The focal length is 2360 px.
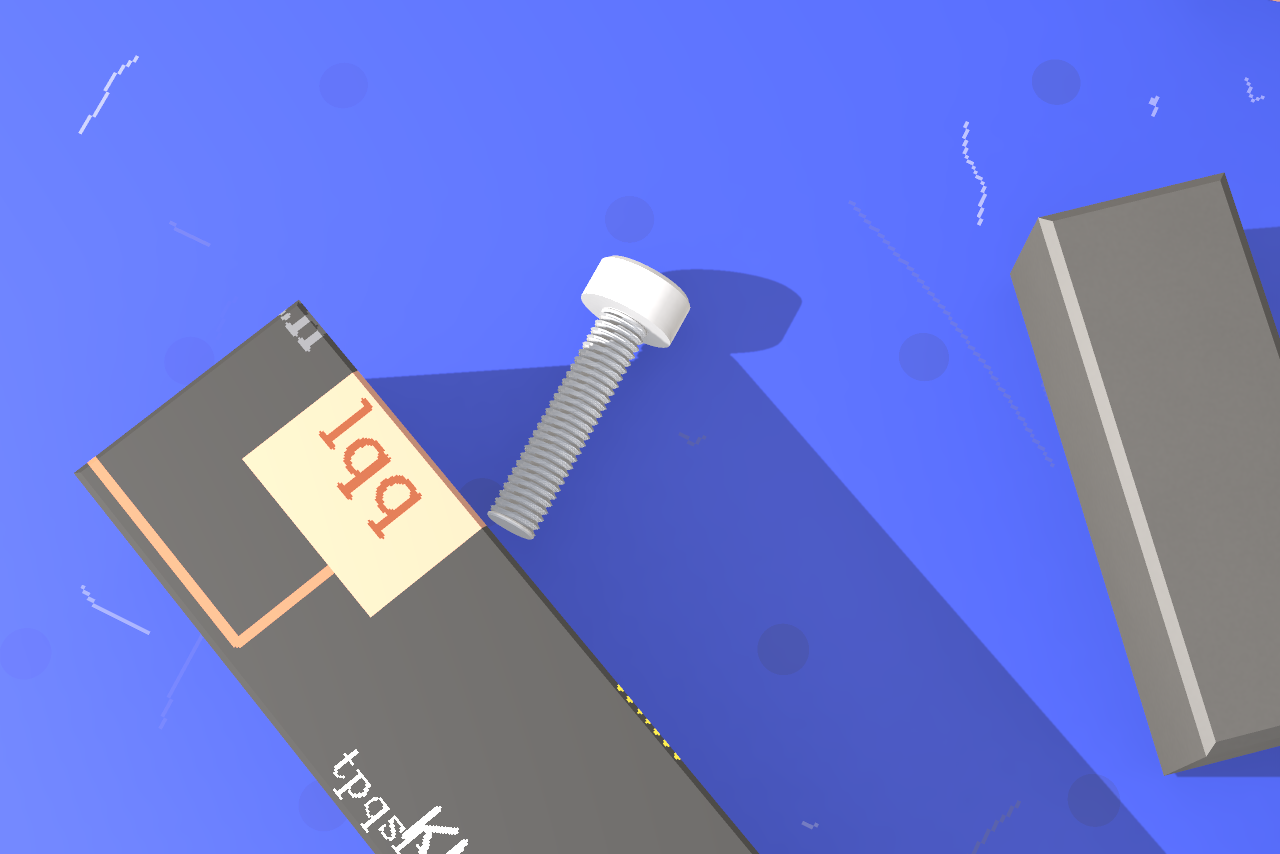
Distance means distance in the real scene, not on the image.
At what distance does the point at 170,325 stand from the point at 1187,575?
0.156m

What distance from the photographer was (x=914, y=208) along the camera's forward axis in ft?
1.196

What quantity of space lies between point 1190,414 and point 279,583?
12.7 cm

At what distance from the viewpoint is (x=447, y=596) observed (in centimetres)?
30.7

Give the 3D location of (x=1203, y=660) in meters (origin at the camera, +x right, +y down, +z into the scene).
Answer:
(0.076, 0.032, 0.318)

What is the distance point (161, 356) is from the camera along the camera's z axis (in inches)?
14.11

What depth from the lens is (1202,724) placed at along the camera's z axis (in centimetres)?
31.7

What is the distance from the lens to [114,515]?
309 mm

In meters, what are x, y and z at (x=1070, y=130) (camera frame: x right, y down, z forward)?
(0.067, -0.046, 0.368)

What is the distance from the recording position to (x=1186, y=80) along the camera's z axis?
1.213 ft

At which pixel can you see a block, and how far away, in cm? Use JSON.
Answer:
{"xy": [1171, 448], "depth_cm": 32.6}

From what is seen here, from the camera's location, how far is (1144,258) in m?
0.332

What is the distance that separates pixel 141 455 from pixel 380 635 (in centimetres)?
4.0

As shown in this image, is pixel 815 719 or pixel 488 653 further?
pixel 815 719

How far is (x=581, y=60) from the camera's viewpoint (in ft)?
1.215

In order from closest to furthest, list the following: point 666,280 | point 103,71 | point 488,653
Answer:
point 488,653 < point 666,280 < point 103,71

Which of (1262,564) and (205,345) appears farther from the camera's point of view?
(205,345)

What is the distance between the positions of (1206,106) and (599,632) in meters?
0.126
